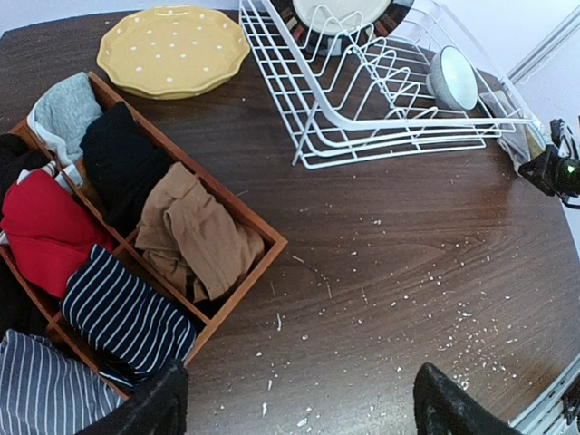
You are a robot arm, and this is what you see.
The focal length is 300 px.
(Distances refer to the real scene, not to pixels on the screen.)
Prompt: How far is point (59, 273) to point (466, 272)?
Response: 427 millimetres.

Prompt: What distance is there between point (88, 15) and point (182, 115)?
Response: 290 millimetres.

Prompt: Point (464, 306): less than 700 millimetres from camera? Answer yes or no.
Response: Yes.

